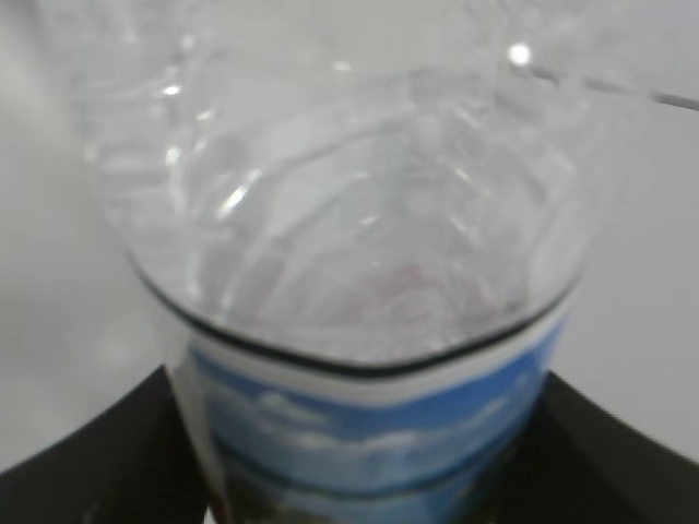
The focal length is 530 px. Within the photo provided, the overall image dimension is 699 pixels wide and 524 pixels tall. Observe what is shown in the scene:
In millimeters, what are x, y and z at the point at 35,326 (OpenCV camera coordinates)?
(-124, 33, 211)

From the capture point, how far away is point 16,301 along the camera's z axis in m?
0.20

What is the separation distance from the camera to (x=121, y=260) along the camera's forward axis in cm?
23.7

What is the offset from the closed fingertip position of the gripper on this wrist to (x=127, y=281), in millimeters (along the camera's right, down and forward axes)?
(-100, -8, 122)

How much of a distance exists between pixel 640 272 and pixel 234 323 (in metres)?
0.22

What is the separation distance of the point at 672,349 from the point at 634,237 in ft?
0.20

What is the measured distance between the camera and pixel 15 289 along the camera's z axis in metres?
0.20

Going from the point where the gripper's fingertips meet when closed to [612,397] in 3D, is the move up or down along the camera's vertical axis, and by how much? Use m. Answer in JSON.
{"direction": "down", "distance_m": 0.054}

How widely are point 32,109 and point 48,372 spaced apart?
10.7cm

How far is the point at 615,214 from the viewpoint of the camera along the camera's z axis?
0.999 ft

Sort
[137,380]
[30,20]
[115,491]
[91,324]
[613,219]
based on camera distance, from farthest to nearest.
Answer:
[613,219]
[137,380]
[91,324]
[30,20]
[115,491]

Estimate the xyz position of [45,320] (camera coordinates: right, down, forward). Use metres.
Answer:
(-0.122, 0.031, 0.214)

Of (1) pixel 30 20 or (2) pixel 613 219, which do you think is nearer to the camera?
(1) pixel 30 20

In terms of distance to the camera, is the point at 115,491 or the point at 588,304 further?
the point at 588,304

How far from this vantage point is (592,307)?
28.8 centimetres

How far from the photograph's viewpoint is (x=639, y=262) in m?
0.29

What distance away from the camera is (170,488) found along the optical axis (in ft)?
0.26

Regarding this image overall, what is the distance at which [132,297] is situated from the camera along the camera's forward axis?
0.817 ft

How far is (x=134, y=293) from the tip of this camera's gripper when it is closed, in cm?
16.2

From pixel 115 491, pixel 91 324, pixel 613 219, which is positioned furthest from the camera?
pixel 613 219

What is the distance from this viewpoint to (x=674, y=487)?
61 millimetres

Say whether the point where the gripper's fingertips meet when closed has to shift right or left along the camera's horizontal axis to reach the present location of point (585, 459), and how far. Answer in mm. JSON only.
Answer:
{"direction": "right", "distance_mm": 31}

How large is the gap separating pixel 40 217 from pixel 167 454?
0.16 meters

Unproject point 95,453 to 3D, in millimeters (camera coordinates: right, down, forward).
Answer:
(-34, 28, 71)

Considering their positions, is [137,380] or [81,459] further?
[137,380]

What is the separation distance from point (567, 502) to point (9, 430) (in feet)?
0.73

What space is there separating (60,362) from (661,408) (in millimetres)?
283
